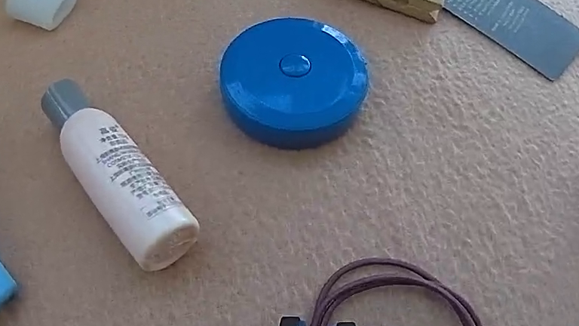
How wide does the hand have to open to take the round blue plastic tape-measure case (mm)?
48 mm
